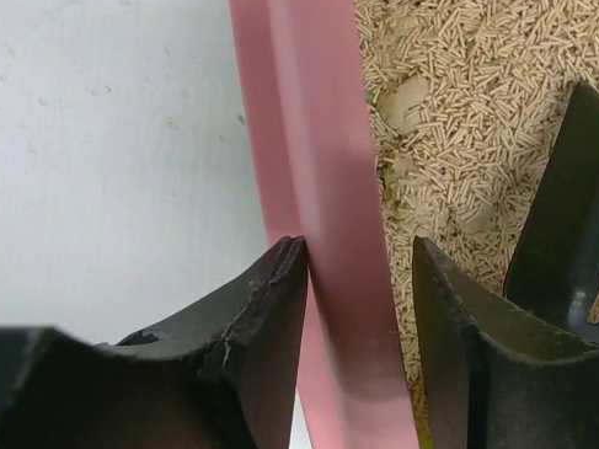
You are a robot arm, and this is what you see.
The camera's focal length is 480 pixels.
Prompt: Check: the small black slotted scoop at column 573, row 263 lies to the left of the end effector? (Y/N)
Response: N

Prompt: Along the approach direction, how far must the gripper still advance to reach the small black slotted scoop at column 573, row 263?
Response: 8 millimetres

